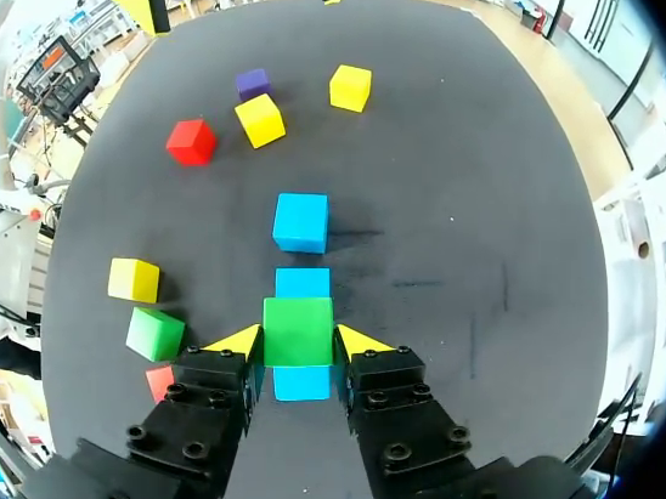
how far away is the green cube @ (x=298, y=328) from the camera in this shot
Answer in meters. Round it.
0.11 meters

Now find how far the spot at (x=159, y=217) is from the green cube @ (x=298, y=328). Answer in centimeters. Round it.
17 centimeters

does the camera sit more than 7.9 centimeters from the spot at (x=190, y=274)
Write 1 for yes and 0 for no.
1

